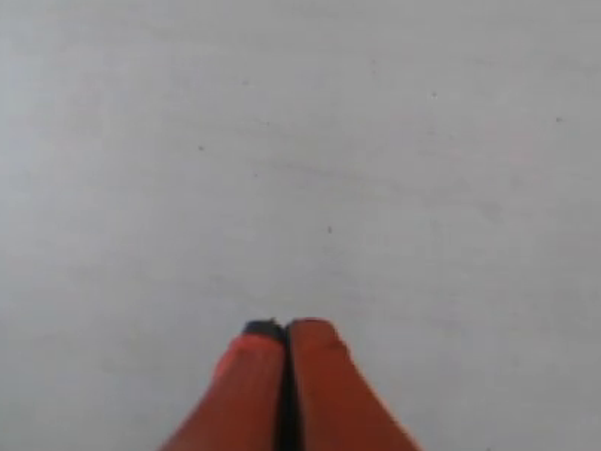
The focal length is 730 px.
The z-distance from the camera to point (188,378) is 23 cm.
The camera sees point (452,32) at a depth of 21 cm.
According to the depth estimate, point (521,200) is 21 cm from the camera.
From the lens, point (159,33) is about 22 cm away.
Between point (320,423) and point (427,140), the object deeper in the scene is point (427,140).
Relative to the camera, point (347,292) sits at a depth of 22 cm.
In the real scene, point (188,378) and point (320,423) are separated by 15 cm, point to point.
